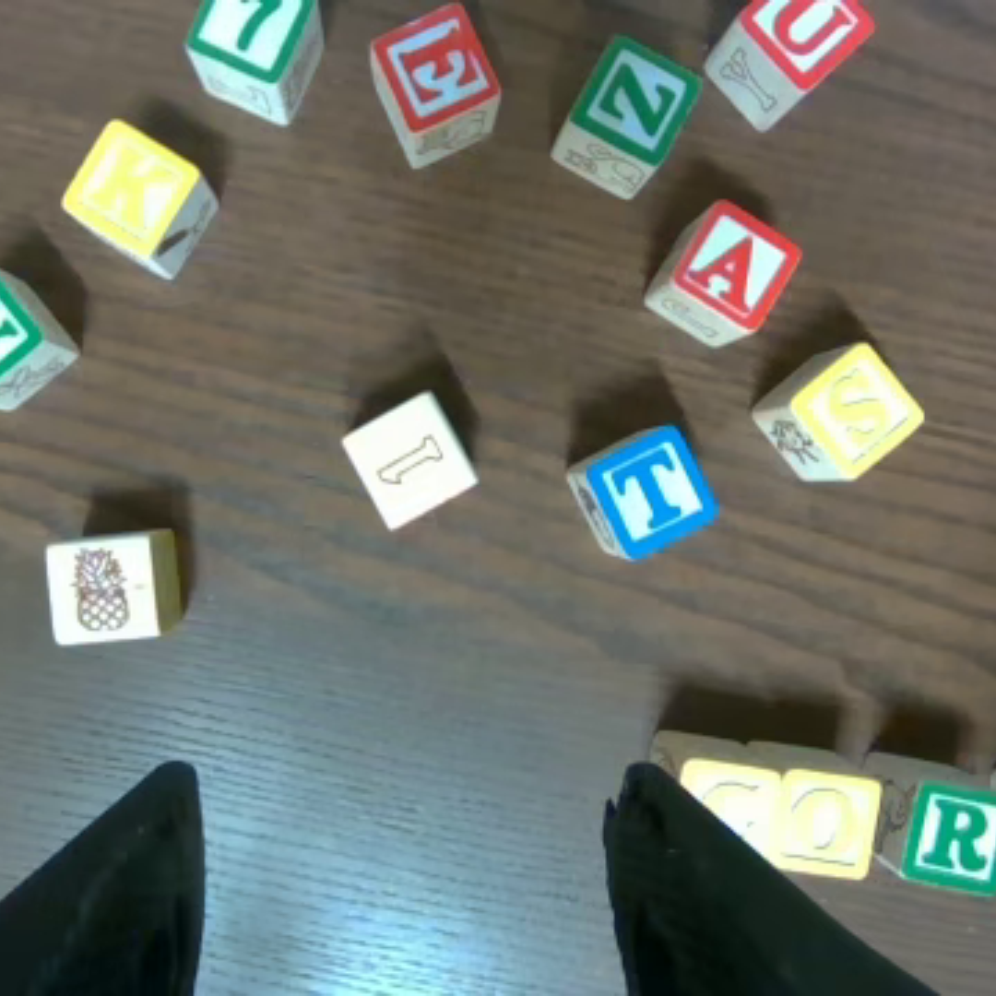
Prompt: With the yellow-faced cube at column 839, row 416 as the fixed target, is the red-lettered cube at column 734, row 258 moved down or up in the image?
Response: down

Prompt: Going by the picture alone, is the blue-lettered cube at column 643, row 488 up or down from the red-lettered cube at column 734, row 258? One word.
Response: down

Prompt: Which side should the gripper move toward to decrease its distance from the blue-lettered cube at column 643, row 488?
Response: right

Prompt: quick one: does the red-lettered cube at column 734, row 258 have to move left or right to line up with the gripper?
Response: left

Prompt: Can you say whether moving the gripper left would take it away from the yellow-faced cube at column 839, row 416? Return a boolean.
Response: true

